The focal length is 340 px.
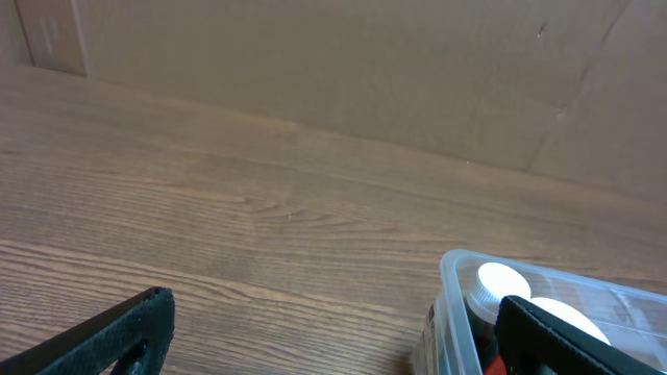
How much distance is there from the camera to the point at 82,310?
0.240 m

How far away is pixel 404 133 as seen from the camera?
1.984 feet

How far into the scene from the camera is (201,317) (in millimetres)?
256

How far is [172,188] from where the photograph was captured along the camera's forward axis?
37.7 cm

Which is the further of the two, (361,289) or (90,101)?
(90,101)

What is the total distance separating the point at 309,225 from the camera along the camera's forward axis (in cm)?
37.3

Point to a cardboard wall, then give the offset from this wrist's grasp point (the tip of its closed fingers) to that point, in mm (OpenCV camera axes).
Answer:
[364, 63], offset (47, -236, 448)

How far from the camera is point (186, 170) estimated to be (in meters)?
0.411

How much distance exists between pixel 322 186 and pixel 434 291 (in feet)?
0.626

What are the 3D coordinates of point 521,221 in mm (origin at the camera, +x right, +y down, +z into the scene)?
(263, 46, 477)

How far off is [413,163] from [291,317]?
1.198 ft

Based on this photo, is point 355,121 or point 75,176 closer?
point 75,176

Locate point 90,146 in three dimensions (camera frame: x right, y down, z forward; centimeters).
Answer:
(-30.1, -5.2, 41.1)

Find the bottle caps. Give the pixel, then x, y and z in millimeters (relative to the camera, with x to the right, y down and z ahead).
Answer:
(500, 283), at (91, 53, 186)

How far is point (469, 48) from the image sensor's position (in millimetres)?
525

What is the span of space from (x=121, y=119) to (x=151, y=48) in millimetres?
141

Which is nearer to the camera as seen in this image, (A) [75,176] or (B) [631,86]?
(A) [75,176]

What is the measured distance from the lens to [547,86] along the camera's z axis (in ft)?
1.806

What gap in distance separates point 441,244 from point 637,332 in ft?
0.603
